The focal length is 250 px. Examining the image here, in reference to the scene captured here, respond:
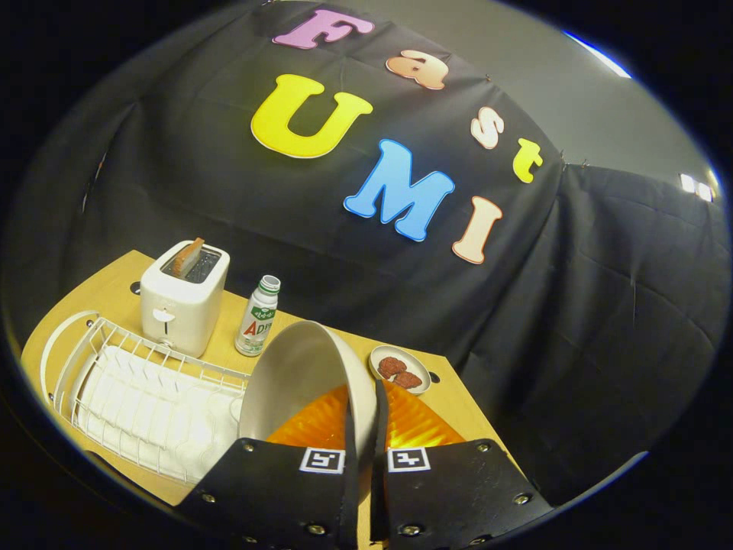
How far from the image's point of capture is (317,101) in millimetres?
585

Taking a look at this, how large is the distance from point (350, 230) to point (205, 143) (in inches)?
22.79

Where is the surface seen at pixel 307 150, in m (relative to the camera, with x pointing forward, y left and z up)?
(0.651, 0.178, 0.428)

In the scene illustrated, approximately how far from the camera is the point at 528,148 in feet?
2.98

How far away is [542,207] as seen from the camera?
104.3 centimetres

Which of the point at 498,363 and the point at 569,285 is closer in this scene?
the point at 569,285

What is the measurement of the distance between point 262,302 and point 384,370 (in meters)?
0.38

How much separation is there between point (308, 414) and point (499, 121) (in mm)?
1296

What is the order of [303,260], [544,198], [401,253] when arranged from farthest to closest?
[544,198] > [401,253] > [303,260]

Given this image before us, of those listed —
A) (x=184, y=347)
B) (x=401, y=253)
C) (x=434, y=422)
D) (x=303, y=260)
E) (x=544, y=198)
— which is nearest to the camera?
(x=434, y=422)

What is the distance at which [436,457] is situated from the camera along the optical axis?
0.06m

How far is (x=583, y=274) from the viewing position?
789mm

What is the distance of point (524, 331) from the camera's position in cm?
95.5

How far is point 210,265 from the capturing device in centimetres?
41.9

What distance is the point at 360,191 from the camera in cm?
75.8

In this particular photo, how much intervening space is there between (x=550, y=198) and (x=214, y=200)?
1.53m

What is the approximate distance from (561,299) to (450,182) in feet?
2.46

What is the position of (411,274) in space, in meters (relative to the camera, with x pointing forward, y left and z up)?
(0.939, -0.169, 0.002)

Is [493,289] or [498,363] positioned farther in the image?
[493,289]

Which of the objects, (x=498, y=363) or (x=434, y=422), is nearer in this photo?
(x=434, y=422)

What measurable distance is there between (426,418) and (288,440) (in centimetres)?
6.0

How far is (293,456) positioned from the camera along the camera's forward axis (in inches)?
2.31

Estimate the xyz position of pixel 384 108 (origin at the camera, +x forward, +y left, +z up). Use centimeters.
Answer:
(66.1, -5.6, 64.6)
